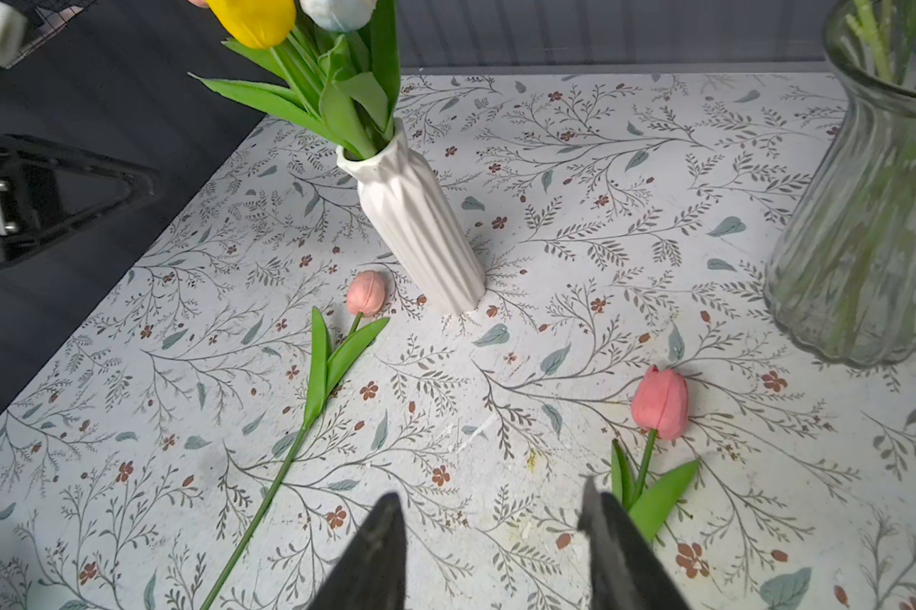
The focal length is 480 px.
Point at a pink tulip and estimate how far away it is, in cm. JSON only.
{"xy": [661, 392], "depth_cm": 32.1}
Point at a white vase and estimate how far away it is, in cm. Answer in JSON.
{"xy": [402, 195], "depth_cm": 34.2}
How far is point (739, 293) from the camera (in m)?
0.382
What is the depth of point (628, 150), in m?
0.510
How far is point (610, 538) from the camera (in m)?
0.078
